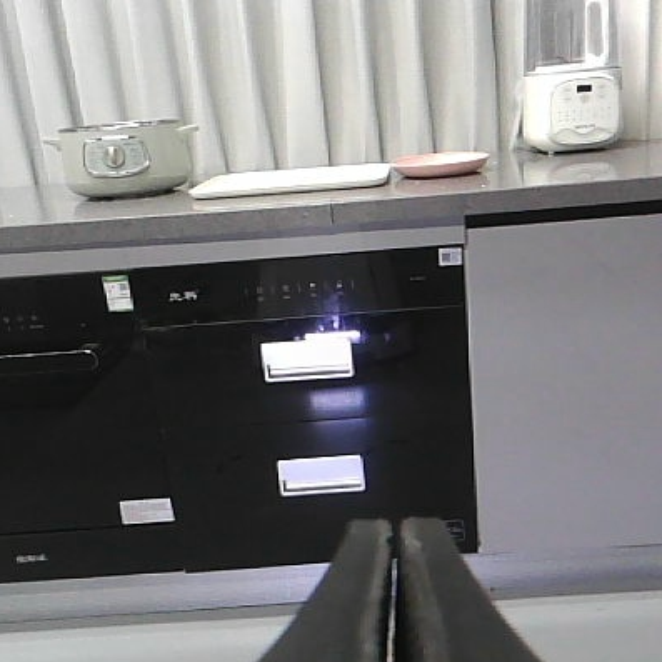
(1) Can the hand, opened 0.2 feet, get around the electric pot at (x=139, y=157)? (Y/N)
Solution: N
